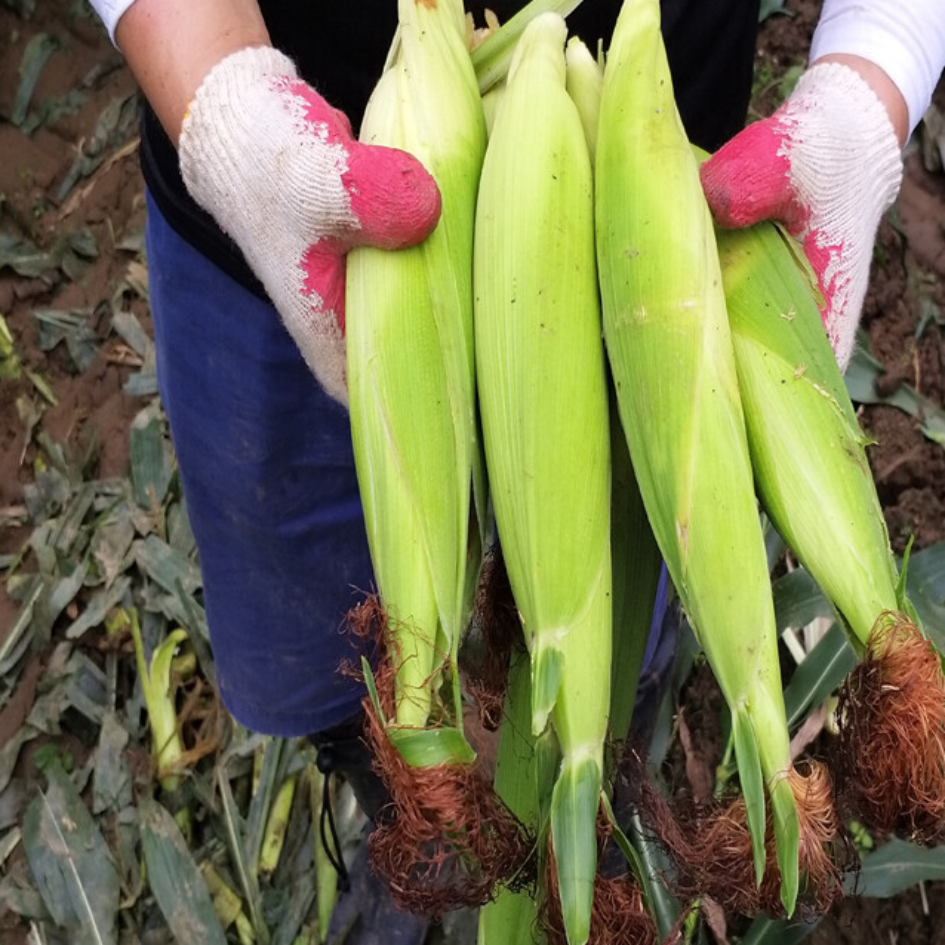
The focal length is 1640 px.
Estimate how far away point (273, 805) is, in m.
1.378
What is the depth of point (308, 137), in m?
0.704
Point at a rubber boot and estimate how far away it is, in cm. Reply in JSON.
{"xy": [363, 916], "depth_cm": 125.8}
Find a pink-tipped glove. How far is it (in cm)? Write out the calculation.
Pixel: (298, 193)
Edge pixels: (227, 57), (345, 403)
Span in pixels = sqrt((345 - 227)^2 + (403 - 57)^2) = 366 px
Physical span ≈ 16.0 cm
Depth = focal length * physical span / span in pixels = 1640 * 16.0 / 366 = 71.7 cm
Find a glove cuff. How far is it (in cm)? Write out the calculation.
Pixel: (221, 123)
Edge pixels: (193, 197), (254, 46)
Span in pixels = sqrt((254 - 193)^2 + (197 - 46)^2) = 163 px
Physical span ≈ 7.2 cm
Depth = focal length * physical span / span in pixels = 1640 * 7.2 / 163 = 72.4 cm
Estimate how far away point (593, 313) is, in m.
0.670
